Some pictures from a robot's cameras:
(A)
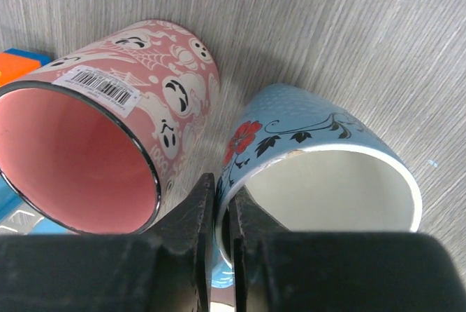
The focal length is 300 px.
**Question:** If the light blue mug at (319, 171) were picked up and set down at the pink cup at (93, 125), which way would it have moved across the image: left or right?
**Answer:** Left

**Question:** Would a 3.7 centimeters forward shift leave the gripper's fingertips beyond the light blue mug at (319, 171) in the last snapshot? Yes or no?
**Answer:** Yes

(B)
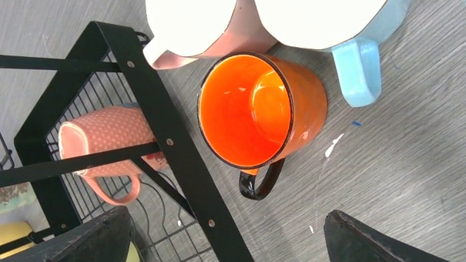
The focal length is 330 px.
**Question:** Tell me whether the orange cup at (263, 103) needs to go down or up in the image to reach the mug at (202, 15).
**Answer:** Up

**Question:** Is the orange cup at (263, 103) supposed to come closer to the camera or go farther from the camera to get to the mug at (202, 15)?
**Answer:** Closer

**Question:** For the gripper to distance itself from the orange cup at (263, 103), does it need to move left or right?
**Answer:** Left

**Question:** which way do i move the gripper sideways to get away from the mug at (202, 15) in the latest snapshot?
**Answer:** Right

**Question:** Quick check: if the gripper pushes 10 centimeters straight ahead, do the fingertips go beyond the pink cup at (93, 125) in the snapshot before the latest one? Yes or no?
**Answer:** Yes

